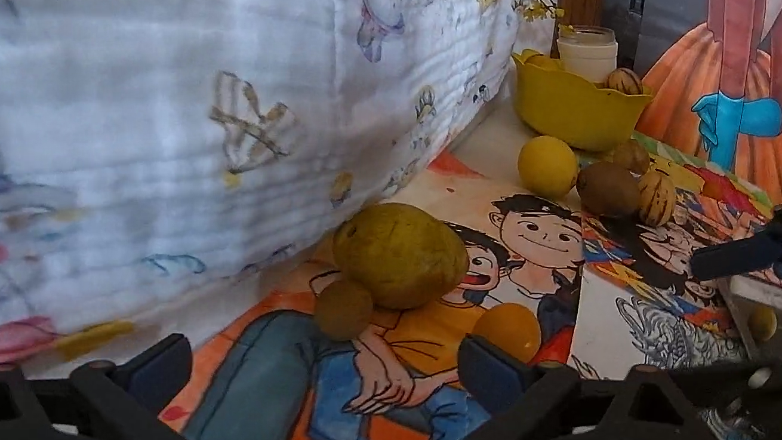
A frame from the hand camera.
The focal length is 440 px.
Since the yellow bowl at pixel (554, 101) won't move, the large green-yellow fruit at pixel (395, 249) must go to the right in the image to meet it.
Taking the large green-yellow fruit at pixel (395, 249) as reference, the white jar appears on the right side in the photo.
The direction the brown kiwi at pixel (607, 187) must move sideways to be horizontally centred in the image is left.
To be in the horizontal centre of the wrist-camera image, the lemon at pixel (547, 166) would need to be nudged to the left.
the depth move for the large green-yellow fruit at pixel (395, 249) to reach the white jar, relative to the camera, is farther
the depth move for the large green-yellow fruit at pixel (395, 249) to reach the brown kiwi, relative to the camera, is farther
